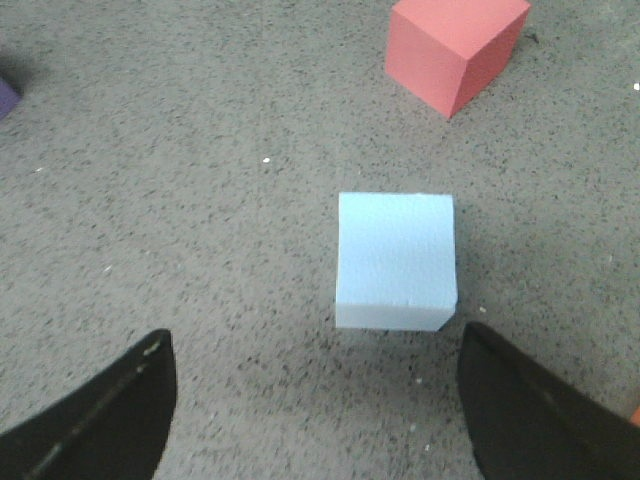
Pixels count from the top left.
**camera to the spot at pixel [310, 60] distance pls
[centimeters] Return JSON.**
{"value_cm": 37.3}

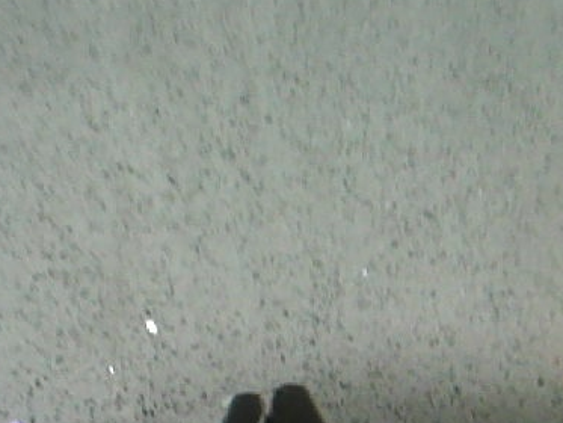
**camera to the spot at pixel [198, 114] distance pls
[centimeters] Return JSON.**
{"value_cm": 32.2}

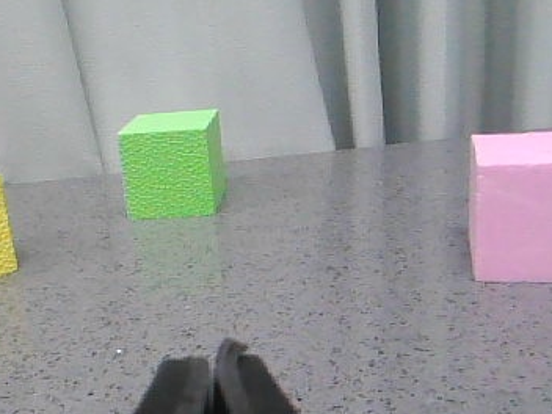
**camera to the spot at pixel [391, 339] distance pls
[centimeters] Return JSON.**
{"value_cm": 33.7}

